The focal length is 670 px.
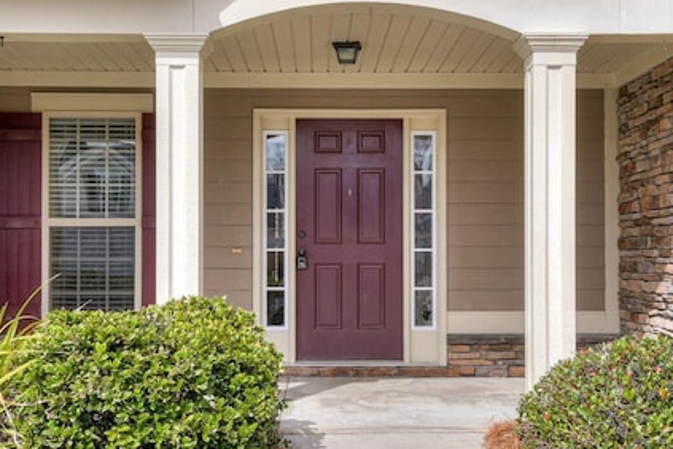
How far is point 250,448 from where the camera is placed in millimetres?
2949

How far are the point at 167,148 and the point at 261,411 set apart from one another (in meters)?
1.67

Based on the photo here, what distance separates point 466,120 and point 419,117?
15.3 inches

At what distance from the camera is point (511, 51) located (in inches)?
189

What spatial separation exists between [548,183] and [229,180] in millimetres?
2653

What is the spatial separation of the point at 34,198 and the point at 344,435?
3.28 m

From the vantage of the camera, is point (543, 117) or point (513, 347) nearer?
point (543, 117)

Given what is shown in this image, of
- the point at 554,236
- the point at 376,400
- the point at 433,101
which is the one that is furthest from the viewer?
the point at 433,101

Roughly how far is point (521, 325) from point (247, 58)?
9.81 feet

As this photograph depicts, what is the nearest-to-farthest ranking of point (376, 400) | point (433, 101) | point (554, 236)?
point (554, 236)
point (376, 400)
point (433, 101)

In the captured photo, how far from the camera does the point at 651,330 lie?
481cm

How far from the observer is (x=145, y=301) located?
549 cm

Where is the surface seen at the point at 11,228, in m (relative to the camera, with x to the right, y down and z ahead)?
(-2.57, 0.03, 5.44)

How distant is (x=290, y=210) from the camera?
18.1ft

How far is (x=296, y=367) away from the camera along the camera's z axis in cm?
541

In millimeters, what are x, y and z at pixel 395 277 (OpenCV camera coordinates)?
(488, 439, 5551)

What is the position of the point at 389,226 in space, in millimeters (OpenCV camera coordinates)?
(436, 19, 5544)

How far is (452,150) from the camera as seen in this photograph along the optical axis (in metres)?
5.41

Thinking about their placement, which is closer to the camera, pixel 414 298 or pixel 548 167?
pixel 548 167

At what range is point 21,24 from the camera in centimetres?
383

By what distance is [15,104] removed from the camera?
5439 millimetres

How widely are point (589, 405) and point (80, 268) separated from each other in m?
4.11

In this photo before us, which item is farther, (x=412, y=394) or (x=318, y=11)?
(x=412, y=394)
